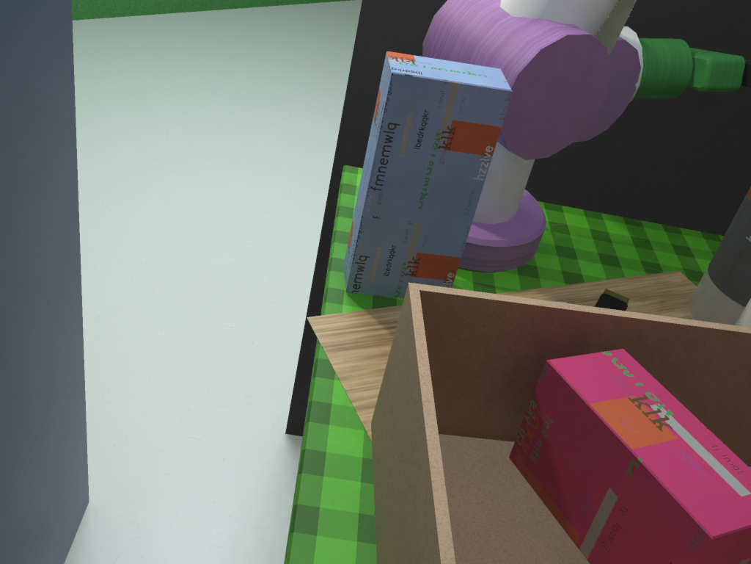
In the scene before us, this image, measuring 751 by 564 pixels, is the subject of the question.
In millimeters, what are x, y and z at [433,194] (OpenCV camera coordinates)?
(43, -65, 599)

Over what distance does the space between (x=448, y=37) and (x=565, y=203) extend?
471 millimetres

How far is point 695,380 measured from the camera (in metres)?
0.517

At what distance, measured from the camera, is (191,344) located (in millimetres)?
1487

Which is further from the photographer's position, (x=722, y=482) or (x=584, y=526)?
(x=584, y=526)

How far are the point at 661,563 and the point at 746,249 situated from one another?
36.0 centimetres

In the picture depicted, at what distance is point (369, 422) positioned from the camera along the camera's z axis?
0.539 m

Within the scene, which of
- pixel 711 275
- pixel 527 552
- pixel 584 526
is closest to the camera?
pixel 584 526

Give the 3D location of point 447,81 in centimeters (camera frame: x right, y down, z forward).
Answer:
(4.9, -13.7, 54.5)

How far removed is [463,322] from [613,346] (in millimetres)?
98

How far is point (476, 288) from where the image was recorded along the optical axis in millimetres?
691

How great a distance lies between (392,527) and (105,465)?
0.931 m

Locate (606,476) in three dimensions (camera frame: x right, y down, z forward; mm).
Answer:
(119, 100, 412)

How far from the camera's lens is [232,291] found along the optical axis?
1.633 metres

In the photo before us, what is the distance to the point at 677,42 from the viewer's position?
822 millimetres

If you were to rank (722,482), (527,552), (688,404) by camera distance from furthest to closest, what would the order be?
(688,404) → (527,552) → (722,482)

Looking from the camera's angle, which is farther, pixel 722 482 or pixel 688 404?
pixel 688 404

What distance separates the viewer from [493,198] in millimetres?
697

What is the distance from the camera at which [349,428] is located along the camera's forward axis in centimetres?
53.2

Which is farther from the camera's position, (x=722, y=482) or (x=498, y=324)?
(x=498, y=324)

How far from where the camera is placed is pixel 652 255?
0.793 meters

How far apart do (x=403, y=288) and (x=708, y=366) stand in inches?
9.50

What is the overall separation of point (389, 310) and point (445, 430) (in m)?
0.135
